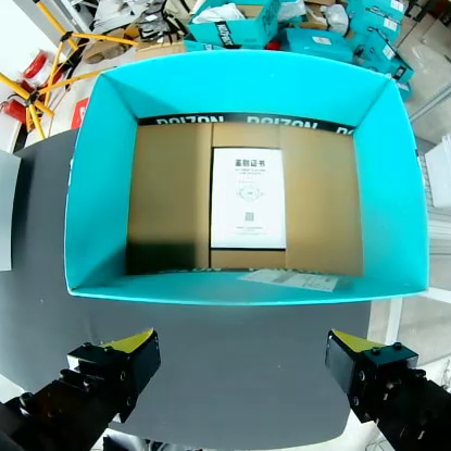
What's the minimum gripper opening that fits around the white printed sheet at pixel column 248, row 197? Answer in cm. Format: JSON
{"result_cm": 11}

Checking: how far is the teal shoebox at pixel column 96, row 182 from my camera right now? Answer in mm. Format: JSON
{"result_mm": 238}

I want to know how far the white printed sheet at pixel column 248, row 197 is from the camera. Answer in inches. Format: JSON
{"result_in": 14}

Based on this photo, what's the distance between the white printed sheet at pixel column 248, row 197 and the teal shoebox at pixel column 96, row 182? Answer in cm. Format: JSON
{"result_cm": 22}

